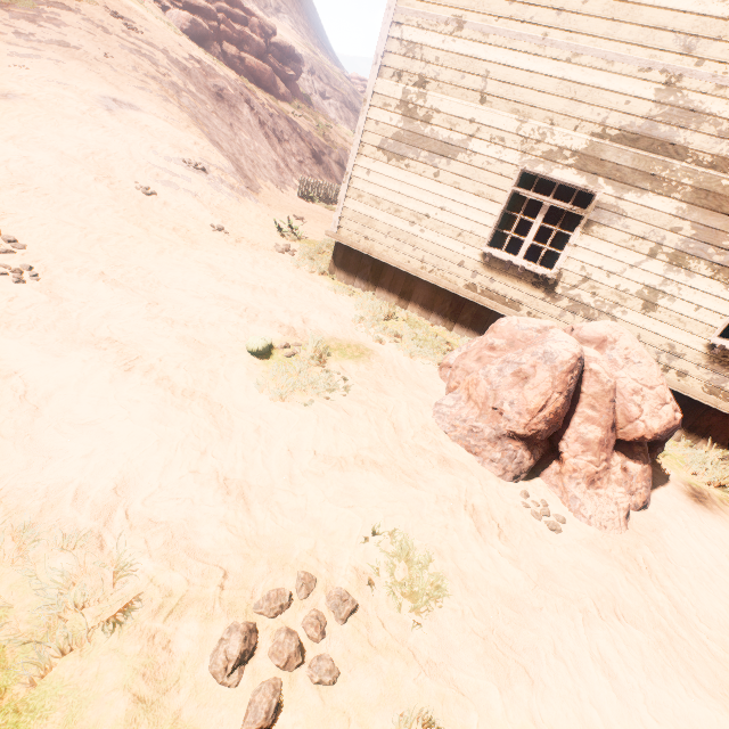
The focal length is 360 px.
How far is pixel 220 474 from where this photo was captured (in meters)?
3.19

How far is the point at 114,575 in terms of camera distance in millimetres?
2299

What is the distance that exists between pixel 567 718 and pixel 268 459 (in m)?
2.90

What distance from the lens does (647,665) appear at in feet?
9.42

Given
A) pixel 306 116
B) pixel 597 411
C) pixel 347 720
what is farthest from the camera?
pixel 306 116

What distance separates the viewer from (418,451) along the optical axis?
4285 mm

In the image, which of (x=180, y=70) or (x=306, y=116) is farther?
(x=306, y=116)

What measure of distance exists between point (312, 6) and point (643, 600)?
95.6m

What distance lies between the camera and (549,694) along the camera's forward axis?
250 centimetres

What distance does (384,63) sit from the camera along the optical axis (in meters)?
6.84

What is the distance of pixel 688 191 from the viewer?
18.2ft

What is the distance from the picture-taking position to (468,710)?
89.4 inches

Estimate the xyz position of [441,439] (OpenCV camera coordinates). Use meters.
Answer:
(0.97, 0.94, 4.61)

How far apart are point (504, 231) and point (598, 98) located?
7.45 ft

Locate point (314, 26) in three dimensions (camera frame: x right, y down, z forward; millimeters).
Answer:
(-8742, -59590, 64312)

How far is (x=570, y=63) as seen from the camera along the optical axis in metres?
5.70

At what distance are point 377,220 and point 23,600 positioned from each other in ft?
25.0

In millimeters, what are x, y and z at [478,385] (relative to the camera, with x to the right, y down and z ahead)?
(1460, 269, 4648)

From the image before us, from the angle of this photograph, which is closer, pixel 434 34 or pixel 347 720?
pixel 347 720

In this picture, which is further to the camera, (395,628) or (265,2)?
(265,2)

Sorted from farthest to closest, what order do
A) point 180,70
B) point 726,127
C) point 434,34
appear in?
point 180,70 > point 434,34 > point 726,127

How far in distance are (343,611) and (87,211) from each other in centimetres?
843

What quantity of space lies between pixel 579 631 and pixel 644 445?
2.86 meters
